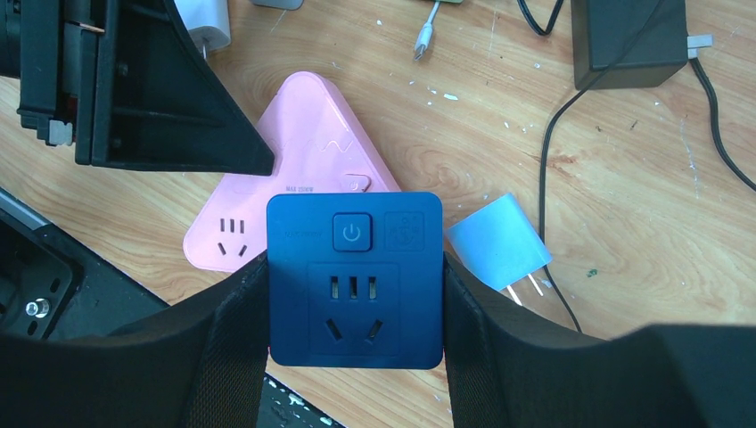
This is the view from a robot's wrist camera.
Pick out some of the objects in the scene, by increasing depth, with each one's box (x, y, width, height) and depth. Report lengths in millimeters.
black power adapter: [571, 0, 119, 90]; 196 mm
light blue power adapter: [447, 193, 105, 98]; 200 mm
pink triangular power strip: [184, 72, 215, 200]; 206 mm
white usb cable: [415, 0, 25, 61]; 233 mm

